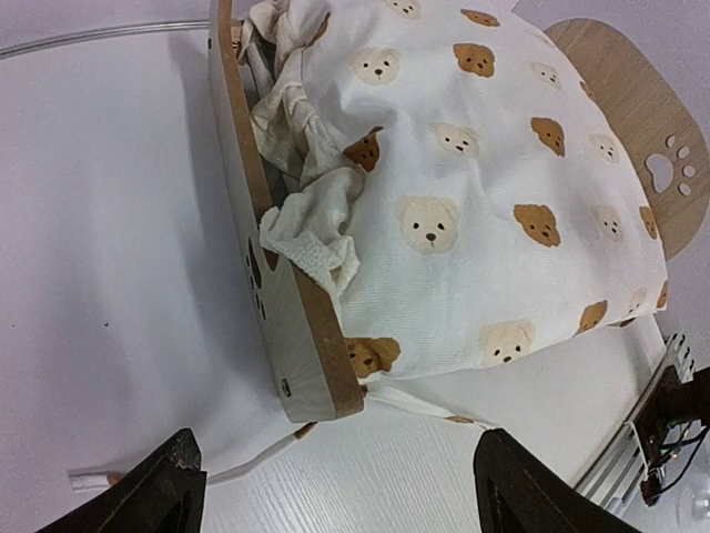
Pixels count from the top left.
How much is the distance from pixel [260, 86] to pixel [145, 32]?
a) 11.9 centimetres
b) 24.7 centimetres
Answer:
b
Compare pixel [450, 416] with pixel [222, 512]: which one is closer to the camera?
a) pixel [222, 512]
b) pixel [450, 416]
Answer:
a
Give the depth of pixel [145, 32] relative to the camera.
a) 39.1 centimetres
b) 80.9 centimetres
Answer:
a
What's the range from the camera to pixel [576, 187]?
a) 6.8 centimetres
b) 24.3 centimetres
c) 12.8 centimetres
Answer:
b
how far pixel [181, 307] from pixel [222, 512]
a) 72.0 centimetres
b) 15.6 centimetres
c) 33.6 centimetres
d) 7.3 centimetres
Answer:
b
what is distance of pixel [260, 86] to the camera
a) 31.4 centimetres
b) 19.2 centimetres
c) 11.7 centimetres
Answer:
a
Roughly how much farther back than pixel [181, 307] is pixel [637, 484]?
a) 7.1 centimetres
b) 4.2 centimetres
Answer:
a
